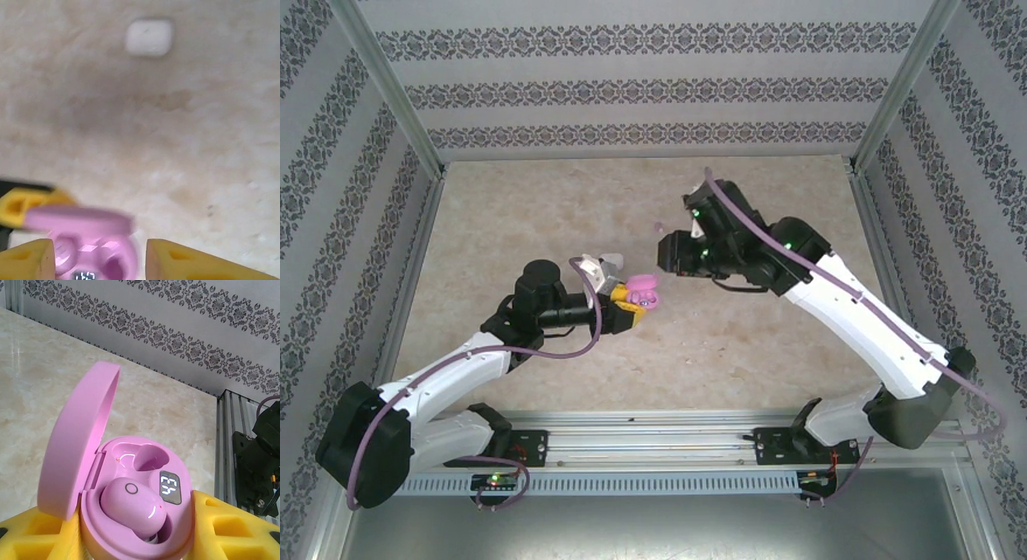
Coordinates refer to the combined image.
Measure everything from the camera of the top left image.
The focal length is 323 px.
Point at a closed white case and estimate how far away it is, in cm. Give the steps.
Location: (149, 37)
Endpoints: (125, 37), (175, 37)
Size in the image = 175 - 125 = 50 px
Physical size ≈ 6.2 cm
Distance from the camera = focal length × physical size / size in the image = 323 × 6.2 / 50 = 40.1 cm
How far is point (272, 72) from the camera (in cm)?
34.7
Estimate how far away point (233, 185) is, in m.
0.352
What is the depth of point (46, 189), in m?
0.200
